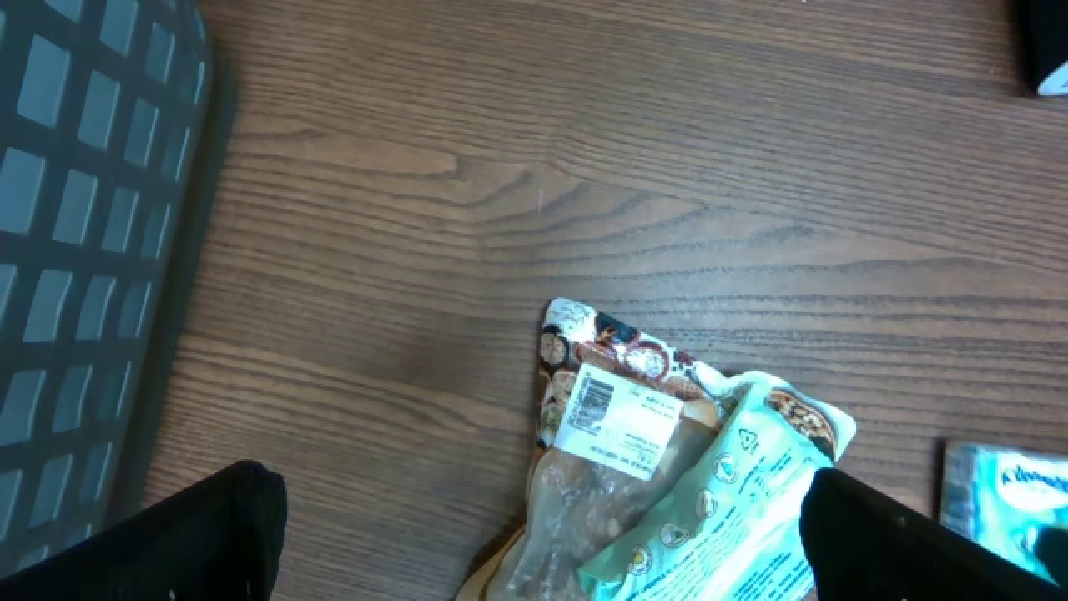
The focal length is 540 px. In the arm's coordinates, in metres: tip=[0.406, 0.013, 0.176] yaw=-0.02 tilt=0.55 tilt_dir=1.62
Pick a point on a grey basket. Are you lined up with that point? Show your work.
Grey basket: pixel (105, 59)
Spot straight below the gripper: (548, 407)
Offset right in the picture: about -0.156 m
Offset up in the picture: about 0.126 m
Picture right, in the arm's axes = (cos(yaw), sin(yaw)) = (cos(-0.02), sin(-0.02)) = (1.000, -0.020)
Picture up, in the arm's axes = (-sin(yaw), cos(yaw)) = (0.020, 1.000)
Move = offset right * picture right + offset up * picture up = -0.156 * (1.000, -0.020) + 0.126 * (0.020, 1.000) = (-0.153, 0.129) m
Goal = tip + move = (0.406, 0.013) + (-0.153, 0.129) = (0.253, 0.142) m
Length of the move = sqrt((-0.153)^2 + 0.129^2) = 0.200 m
Lined up (within 0.02 m)? 0.200 >= 0.02, so no
